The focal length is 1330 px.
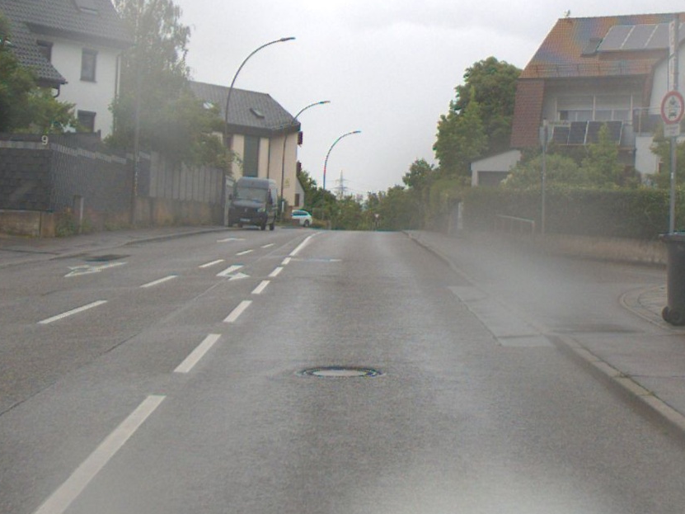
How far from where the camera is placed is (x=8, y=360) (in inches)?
476

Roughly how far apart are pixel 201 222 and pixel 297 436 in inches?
2257

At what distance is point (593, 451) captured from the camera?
8043 millimetres

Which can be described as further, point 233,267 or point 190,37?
point 190,37

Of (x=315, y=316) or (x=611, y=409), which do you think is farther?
(x=315, y=316)

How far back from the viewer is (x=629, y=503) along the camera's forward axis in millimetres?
6705

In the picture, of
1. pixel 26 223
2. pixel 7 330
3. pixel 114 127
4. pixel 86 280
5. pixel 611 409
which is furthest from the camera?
pixel 114 127

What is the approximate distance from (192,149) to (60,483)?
51549 millimetres

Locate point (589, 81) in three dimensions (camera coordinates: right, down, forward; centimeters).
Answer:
(1160, -785, 6173)

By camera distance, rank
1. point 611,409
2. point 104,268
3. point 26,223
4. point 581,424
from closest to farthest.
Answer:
1. point 581,424
2. point 611,409
3. point 104,268
4. point 26,223

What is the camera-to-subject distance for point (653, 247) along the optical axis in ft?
125

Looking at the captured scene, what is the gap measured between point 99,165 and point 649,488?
3731cm

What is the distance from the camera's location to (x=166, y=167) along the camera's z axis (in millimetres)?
56244

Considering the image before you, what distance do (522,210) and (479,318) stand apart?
25.1 meters

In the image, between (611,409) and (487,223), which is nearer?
(611,409)

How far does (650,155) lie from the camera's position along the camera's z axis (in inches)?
2196

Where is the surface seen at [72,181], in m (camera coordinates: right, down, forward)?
(-7.97, -2.12, 39.64)

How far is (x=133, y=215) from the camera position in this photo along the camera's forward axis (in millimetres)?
48317

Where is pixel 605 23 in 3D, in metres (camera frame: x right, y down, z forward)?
(13.02, -11.00, 65.00)

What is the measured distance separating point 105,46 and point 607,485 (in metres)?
56.3

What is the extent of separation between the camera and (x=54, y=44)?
59.1 metres

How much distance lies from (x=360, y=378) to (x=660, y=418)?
2.75 metres

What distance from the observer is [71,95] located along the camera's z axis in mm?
59847
